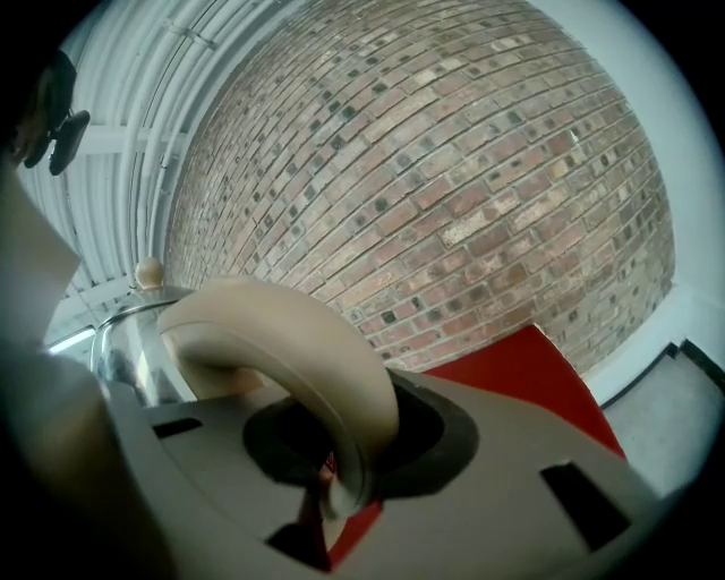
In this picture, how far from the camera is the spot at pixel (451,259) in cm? Around 41.8 cm
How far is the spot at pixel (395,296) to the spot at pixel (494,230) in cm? Around 32.3 cm
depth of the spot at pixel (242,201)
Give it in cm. Around 59.4 cm
